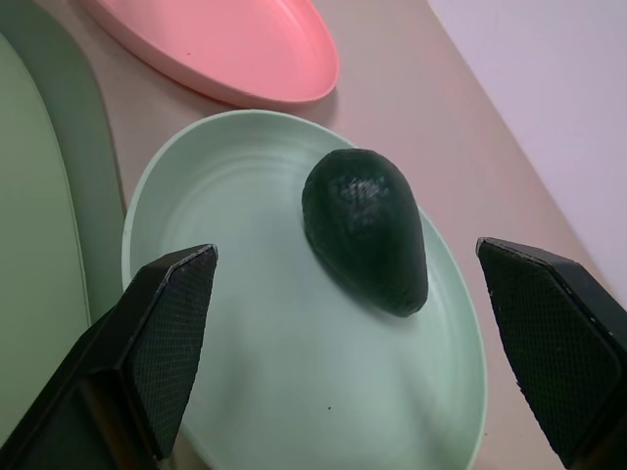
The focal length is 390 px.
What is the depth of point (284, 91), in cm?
25.4
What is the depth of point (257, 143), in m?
0.207
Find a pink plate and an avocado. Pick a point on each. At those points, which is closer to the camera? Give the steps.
Pink plate: at (247, 53), depth ≈ 26.3 cm
Avocado: at (360, 210), depth ≈ 17.1 cm
Comparison: 17.1 < 26.3
Closer to the camera: avocado
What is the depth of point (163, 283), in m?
0.071
